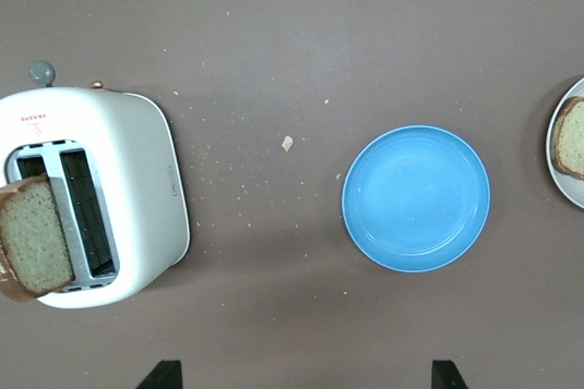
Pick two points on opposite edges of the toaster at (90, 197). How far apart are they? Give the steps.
True size ≈ 21.5 cm
Edges: (63, 87), (116, 301)
Apparent size = √((116 − 63)² + (301 − 87)²) = 220 px
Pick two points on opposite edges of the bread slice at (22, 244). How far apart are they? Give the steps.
True size ≈ 10.1 cm
Edges: (7, 186), (37, 296)
Apparent size = √((37 − 7)² + (296 − 186)²) = 114 px
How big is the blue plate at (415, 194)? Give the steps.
True size ≈ 19.9 cm
Edges: (342, 198), (489, 198)
Apparent size = 489 − 342 = 147 px
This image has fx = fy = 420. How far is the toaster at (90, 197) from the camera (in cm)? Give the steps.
Depth = focal length × true size ÷ apparent size = 420 × 21.5 ÷ 220 = 41.0 cm
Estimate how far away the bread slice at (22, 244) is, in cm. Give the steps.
Depth = focal length × true size ÷ apparent size = 420 × 10.1 ÷ 114 = 37.2 cm
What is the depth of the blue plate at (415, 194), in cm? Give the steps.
Depth = focal length × true size ÷ apparent size = 420 × 19.9 ÷ 147 = 56.9 cm
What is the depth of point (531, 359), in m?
0.635
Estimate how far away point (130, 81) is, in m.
0.543
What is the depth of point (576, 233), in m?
0.601
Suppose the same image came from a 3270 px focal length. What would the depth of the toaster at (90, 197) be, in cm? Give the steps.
Depth = focal length × true size ÷ apparent size = 3270 × 21.5 ÷ 220 = 319.6 cm
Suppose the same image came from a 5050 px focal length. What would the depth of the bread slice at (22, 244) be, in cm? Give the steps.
Depth = focal length × true size ÷ apparent size = 5050 × 10.1 ÷ 114 = 447.4 cm
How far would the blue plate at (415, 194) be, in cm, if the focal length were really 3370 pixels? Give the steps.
Depth = focal length × true size ÷ apparent size = 3370 × 19.9 ÷ 147 = 456.2 cm
